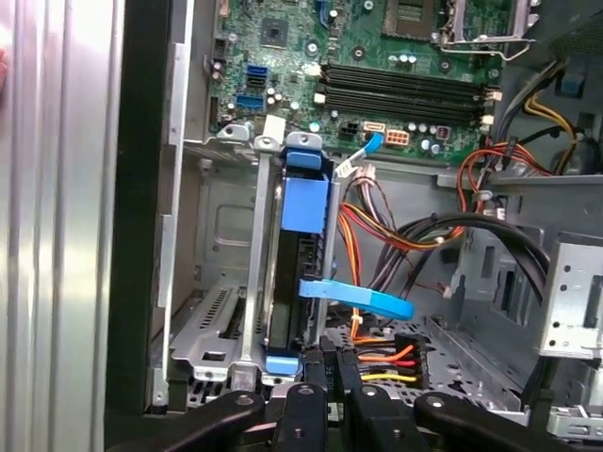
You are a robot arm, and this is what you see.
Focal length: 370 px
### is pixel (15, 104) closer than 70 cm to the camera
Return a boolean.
True

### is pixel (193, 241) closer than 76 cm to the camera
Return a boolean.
True

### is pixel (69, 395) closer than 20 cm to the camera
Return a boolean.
False

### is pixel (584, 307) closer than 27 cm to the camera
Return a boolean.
True

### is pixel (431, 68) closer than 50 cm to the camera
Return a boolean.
True

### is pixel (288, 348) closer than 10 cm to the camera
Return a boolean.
False

